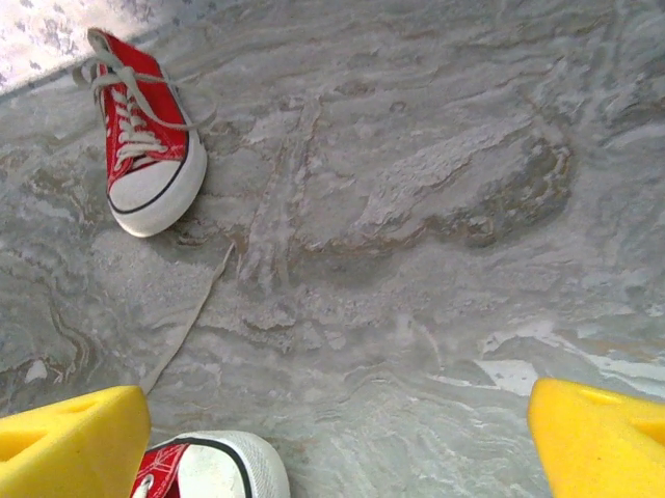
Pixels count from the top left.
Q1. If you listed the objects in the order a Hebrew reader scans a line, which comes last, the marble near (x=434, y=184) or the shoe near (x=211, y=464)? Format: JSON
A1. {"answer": "the shoe"}

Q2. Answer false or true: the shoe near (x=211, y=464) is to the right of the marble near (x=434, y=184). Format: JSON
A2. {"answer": "false"}

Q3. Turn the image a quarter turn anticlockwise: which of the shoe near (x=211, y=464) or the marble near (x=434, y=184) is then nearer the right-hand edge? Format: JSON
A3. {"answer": "the shoe"}

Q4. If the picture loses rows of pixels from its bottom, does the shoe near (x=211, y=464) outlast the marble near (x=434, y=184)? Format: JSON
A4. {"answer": "no"}

